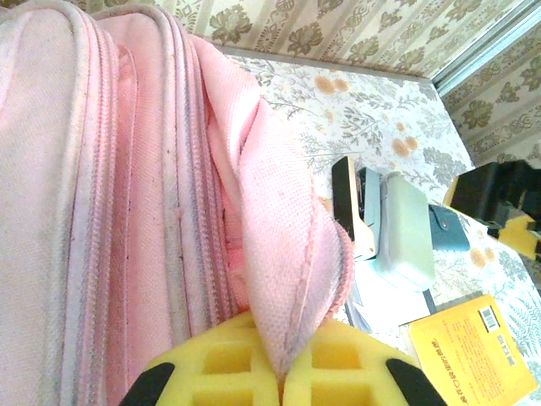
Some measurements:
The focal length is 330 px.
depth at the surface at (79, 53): 105 millimetres
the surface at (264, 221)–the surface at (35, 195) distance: 69 millimetres
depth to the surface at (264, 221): 73 millimetres
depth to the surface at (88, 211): 92 millimetres
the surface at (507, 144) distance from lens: 709 millimetres
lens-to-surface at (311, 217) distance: 75 millimetres
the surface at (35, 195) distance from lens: 93 millimetres
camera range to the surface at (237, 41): 538 millimetres
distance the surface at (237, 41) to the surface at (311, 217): 541 millimetres
